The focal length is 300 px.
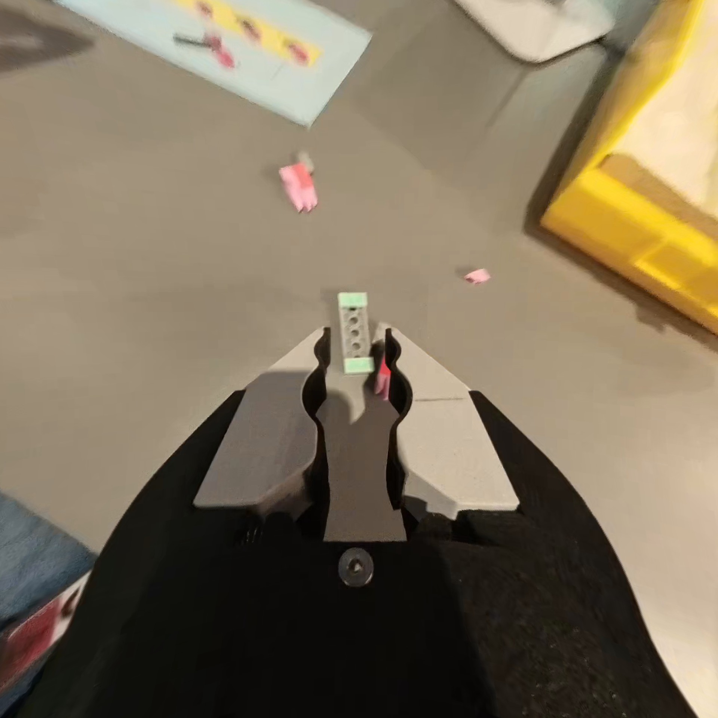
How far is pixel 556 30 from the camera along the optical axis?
0.308m

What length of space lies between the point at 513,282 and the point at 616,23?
1.286ft

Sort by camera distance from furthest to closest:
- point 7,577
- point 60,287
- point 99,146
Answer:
point 7,577 > point 99,146 > point 60,287

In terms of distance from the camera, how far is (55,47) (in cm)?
20.3

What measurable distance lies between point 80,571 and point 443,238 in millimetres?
416

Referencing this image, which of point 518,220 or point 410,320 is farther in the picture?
point 518,220

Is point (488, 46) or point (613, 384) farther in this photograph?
point (488, 46)

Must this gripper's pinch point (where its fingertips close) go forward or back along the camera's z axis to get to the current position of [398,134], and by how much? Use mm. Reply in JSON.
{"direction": "forward", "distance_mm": 80}

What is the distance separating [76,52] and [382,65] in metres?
0.221

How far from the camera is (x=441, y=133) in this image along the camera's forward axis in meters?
0.242

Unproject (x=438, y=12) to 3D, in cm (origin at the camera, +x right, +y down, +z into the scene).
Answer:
(7.6, -33.2, 28.8)

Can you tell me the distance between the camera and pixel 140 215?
180mm

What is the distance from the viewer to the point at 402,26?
0.894 ft

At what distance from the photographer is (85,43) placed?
0.682 ft

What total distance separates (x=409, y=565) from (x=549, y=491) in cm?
3.7

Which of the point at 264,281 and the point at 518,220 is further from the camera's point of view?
the point at 518,220

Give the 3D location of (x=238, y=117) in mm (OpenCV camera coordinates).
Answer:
(-85, -170, 212)

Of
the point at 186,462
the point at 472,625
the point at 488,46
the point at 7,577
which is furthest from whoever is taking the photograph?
the point at 488,46

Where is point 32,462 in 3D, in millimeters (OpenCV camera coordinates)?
(-150, 47, 138)

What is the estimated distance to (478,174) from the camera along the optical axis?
0.775ft

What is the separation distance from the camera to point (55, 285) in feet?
0.528

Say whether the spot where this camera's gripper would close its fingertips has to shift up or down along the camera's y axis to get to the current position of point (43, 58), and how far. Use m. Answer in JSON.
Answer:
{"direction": "up", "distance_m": 0.185}

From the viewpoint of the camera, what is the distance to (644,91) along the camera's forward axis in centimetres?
15.3

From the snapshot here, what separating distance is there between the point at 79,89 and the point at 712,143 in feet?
1.322

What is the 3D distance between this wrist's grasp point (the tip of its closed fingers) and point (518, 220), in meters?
0.171

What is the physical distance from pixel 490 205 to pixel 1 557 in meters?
0.448

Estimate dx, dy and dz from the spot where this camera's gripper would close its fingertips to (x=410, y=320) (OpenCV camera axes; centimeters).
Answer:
(3.3, -1.1, 3.8)
